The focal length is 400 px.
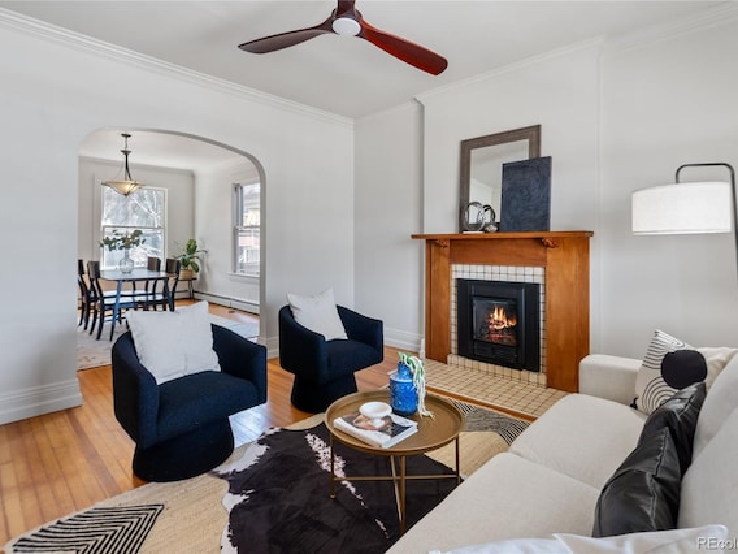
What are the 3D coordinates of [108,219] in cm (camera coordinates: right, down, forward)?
(-496, -110, 756)

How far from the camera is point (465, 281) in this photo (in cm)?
406

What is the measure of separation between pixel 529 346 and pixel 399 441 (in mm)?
2353

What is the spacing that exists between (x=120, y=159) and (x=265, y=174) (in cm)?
476

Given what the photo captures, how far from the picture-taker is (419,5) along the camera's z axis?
273 cm

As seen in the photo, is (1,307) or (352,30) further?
(1,307)

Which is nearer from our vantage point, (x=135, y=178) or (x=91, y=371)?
(x=91, y=371)

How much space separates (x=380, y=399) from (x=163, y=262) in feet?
25.3

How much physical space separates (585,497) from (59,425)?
3.22 meters

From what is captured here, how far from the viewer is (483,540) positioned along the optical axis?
1.09 metres

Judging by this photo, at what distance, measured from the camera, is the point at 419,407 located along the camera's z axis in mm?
1960

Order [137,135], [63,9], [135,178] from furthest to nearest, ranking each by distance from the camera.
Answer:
[135,178] → [137,135] → [63,9]

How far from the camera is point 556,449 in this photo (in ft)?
5.22

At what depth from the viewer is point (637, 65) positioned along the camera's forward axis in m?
3.14

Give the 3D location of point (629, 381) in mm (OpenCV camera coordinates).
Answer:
(1343, 540, 2074)

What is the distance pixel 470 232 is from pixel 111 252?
689 cm

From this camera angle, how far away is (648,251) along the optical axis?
3.11 meters

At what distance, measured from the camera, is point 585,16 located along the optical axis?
2902 millimetres

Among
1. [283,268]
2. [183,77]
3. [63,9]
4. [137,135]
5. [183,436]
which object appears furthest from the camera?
[137,135]

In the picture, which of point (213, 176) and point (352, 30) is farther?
point (213, 176)

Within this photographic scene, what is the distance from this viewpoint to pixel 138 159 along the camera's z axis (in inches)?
292

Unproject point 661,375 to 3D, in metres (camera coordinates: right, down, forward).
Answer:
(1.31, 0.44, 1.80)

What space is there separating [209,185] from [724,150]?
7.99 meters
